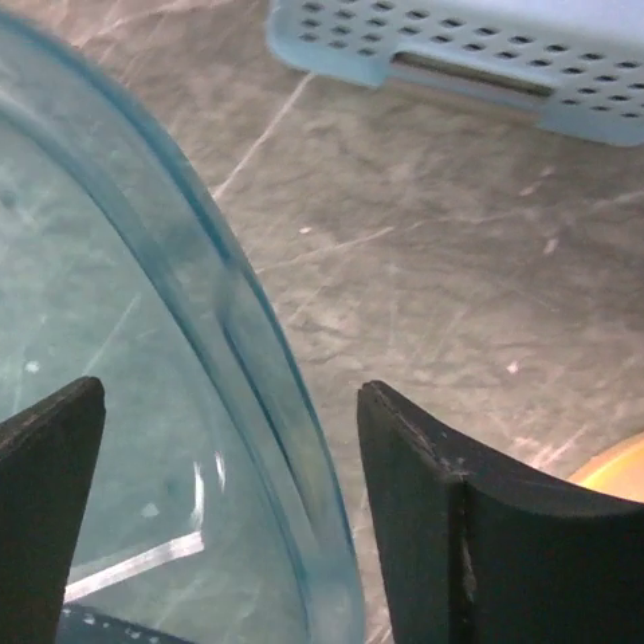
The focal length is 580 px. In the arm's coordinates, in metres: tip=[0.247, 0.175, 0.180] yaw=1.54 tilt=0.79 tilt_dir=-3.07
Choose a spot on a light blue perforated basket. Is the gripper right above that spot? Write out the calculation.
Light blue perforated basket: at (608, 67)
Where the gripper would land: (277, 326)
Gap right in the image: about 0.142 m
Gap up in the image: about 0.115 m
Image right, in the arm's axes = (cos(yaw), sin(yaw)) = (cos(1.54), sin(1.54)) = (0.031, 1.000)
Image up, in the arm's axes = (-sin(yaw), cos(yaw)) = (-1.000, 0.031)
Move = gap right * image right + gap up * image up = 0.142 * (0.031, 1.000) + 0.115 * (-1.000, 0.031) = (-0.111, 0.146) m
Target = tip + move = (0.247, 0.175) + (-0.111, 0.146) = (0.136, 0.321) m
Length of the move = sqrt((-0.111)^2 + 0.146^2) = 0.183 m
Lined up (within 0.02 m)? 0.183 >= 0.02, so no
